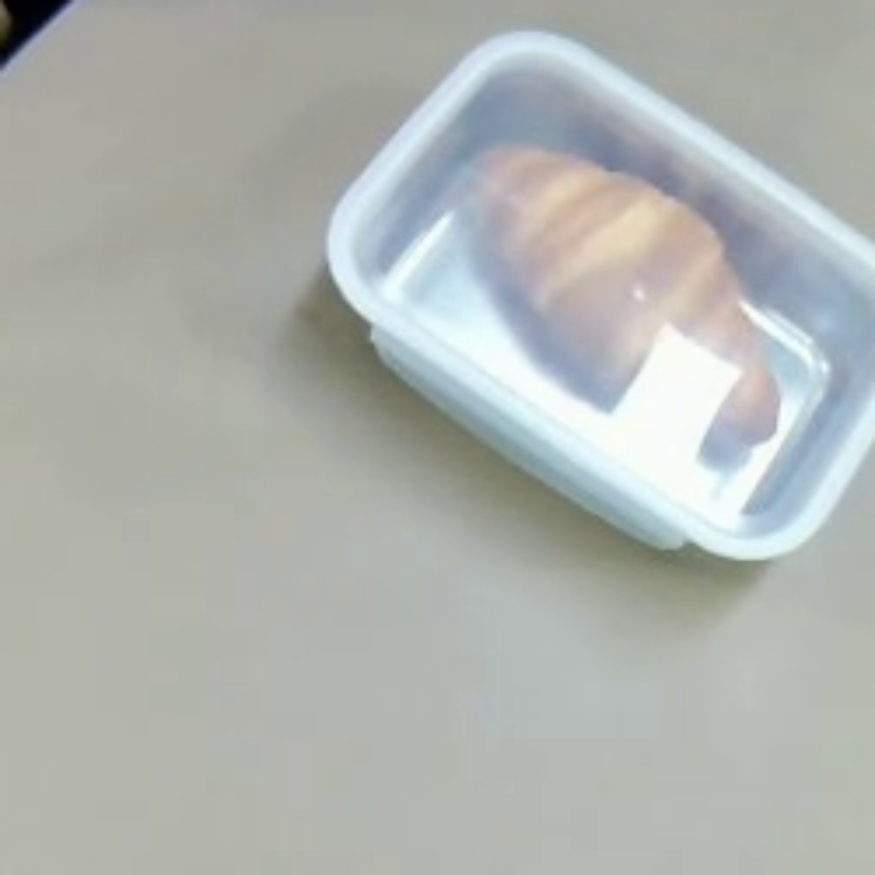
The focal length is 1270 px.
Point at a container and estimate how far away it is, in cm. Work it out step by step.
Position in the image: (600, 288)
Opposite edges: (387, 144), (858, 459)
Apparent size = sqrt((858 - 387)^2 + (459 - 144)^2) = 567 px
Physical size ≈ 19.6 cm
Distance = focal length * physical size / apparent size = 1270 * 19.6 / 567 = 43.9 cm
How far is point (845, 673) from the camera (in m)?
0.467
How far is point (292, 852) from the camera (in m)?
0.420
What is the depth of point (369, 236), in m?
0.424
